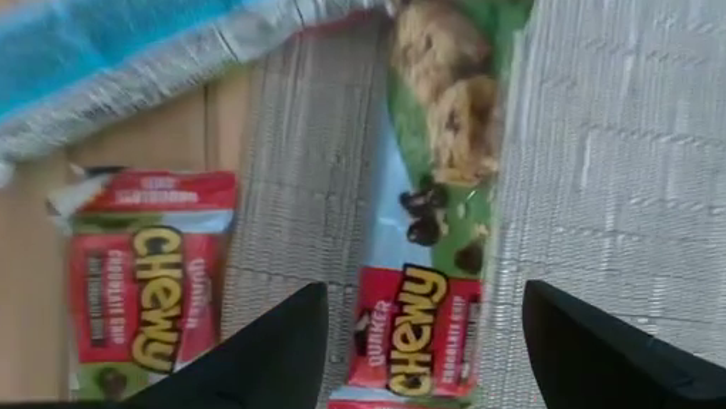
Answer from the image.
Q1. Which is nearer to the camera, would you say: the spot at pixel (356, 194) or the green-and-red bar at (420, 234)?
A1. It's the green-and-red bar at (420, 234).

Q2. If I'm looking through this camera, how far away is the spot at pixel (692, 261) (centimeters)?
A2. Depth: 13.2 cm.

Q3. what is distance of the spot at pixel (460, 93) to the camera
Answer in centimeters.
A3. Roughly 10.9 cm.

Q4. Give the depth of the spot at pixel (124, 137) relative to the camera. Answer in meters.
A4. Close to 0.127 m.

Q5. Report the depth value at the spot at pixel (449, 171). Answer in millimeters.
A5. Depth: 108 mm.

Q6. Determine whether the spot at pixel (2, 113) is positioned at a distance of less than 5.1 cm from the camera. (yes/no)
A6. no

